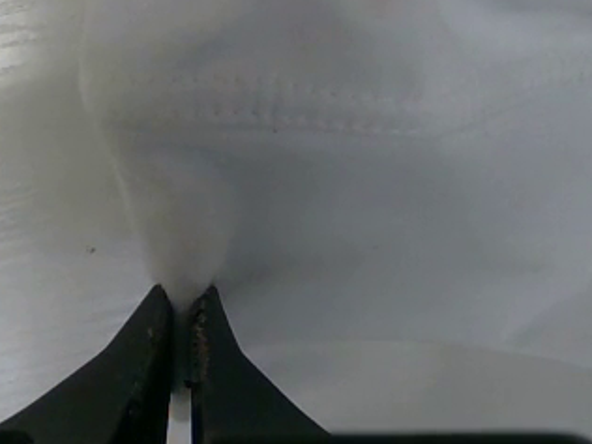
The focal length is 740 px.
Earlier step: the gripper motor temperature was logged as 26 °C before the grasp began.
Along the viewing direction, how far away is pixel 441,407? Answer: Pixel 441,407 sits about 21.7 cm away.
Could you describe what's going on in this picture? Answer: Two dark gripper fingers are pinching a fold of thin, pale fabric with a stitched seam running across it. The fabric lies over a light, shiny surface, and the whole view is soft and a little blurry.
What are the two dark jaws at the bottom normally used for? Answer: Gripping and holding things
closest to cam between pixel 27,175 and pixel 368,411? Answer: It's pixel 27,175.
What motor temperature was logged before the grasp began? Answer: The gripper motor temperature was logged as 26 °C.
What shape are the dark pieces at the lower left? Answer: They are roughly triangular, each narrowing to a point at the top.
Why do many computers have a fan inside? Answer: The fan moves air through the computer to keep its parts from overheating.
